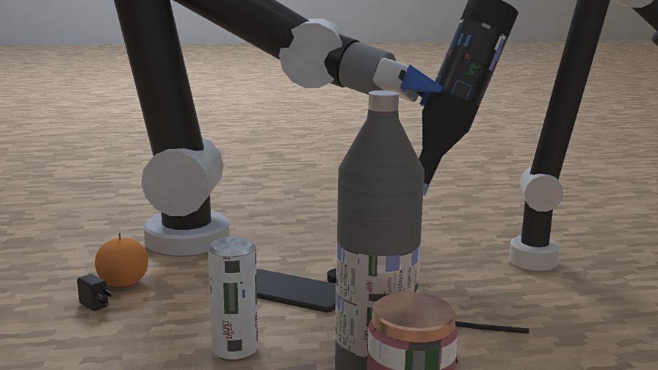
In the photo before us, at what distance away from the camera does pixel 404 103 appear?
7.757 ft

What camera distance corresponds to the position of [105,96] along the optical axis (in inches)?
95.60

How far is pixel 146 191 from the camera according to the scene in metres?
1.070

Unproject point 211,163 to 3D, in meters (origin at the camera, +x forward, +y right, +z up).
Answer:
(1.099, -0.183, 0.034)

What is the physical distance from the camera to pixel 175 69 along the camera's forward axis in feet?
3.428

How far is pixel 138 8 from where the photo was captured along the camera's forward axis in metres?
1.006

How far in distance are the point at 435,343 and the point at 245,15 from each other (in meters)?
0.630

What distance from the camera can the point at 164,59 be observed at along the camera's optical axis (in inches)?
40.62

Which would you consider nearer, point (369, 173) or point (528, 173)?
point (369, 173)

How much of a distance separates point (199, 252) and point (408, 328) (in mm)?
534

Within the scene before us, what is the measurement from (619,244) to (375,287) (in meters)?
0.625

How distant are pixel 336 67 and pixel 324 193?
366 mm

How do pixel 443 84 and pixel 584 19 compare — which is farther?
pixel 443 84

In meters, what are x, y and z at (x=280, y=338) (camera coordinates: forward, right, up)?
(0.853, -0.058, -0.185)

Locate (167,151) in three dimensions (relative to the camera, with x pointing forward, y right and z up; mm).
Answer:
(1050, -240, 50)

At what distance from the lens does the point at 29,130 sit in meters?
1.915

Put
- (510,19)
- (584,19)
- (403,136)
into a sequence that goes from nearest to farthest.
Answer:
(403,136), (584,19), (510,19)

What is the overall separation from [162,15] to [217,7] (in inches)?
3.28

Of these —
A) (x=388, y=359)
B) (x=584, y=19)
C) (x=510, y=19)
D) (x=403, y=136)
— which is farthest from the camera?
(x=510, y=19)

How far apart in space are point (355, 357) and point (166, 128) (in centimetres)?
49.3

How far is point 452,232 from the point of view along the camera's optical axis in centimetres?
120.6

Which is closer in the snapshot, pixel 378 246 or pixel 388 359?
pixel 388 359

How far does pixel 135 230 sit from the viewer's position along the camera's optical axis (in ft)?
3.927
